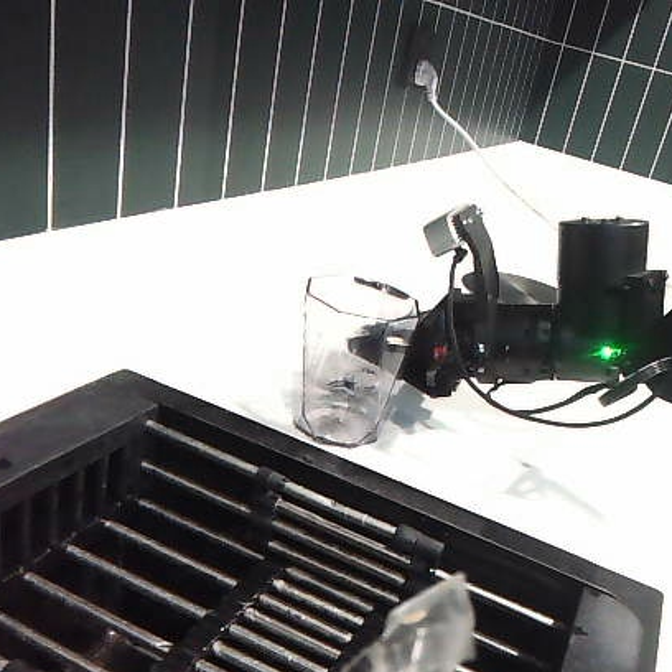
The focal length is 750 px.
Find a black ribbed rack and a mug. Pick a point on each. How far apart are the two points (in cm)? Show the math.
Black ribbed rack: at (185, 577), depth ≈ 47.3 cm
Mug: at (351, 361), depth ≈ 48.6 cm
Gap in the image plane ≈ 17.1 cm
Depth gap = 48.6 - 47.3 = 1.3 cm
Straight-line distance = √(gap in the image plane² + depth gap²) = √(17.1² + 1.3²) = 17.1 cm
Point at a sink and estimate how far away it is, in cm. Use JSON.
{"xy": [611, 661], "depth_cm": 38.7}
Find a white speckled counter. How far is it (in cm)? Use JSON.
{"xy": [135, 315], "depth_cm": 63.0}
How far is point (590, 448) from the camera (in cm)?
61.5
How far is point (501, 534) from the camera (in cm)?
46.4
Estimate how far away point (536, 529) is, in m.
0.49
